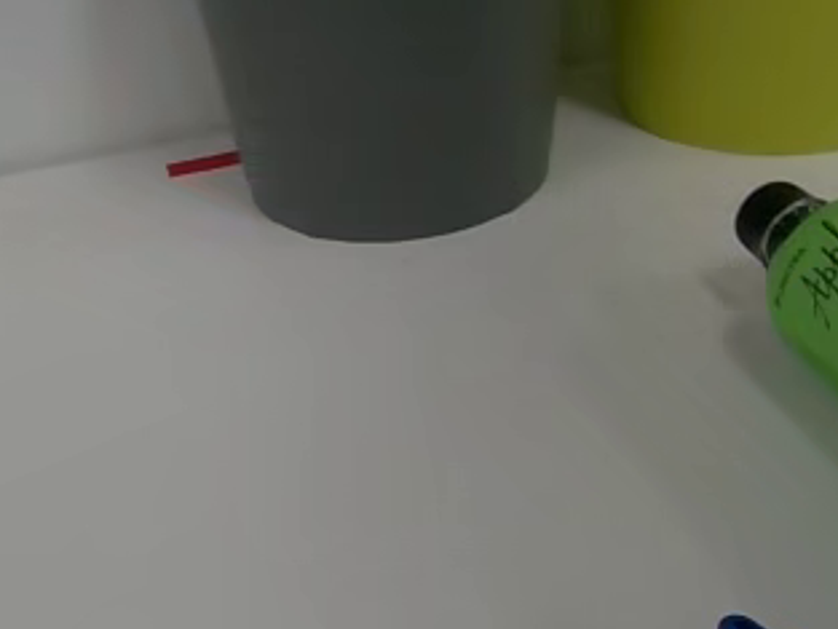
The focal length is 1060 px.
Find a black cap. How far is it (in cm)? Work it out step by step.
Location: (772, 212)
Opposite edges: (744, 244), (797, 186)
Size in the image = √((797 − 744)² + (244 − 186)²) = 79 px
Real size ≈ 2.8 cm
Distance = focal length × real size ÷ size in the image = 1060 × 2.8 ÷ 79 = 37.6 cm
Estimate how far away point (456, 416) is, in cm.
37.9
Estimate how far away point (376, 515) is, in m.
0.341
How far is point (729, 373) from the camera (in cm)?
38.2
